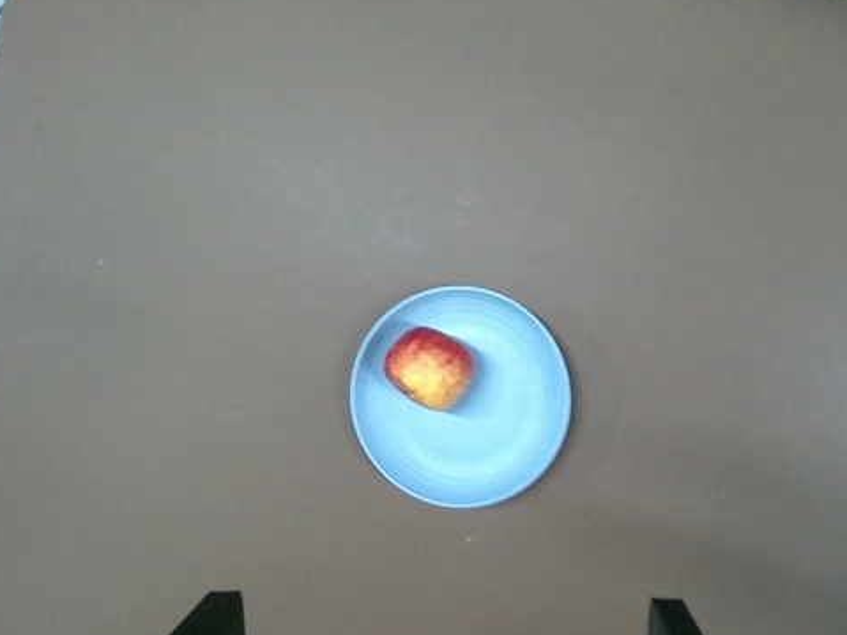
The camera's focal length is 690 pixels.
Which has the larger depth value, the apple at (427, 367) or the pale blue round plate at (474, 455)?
the pale blue round plate
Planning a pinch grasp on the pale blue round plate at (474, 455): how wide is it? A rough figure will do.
0.20 m
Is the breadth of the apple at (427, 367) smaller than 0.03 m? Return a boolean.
false
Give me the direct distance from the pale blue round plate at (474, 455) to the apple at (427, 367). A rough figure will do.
0.13 m
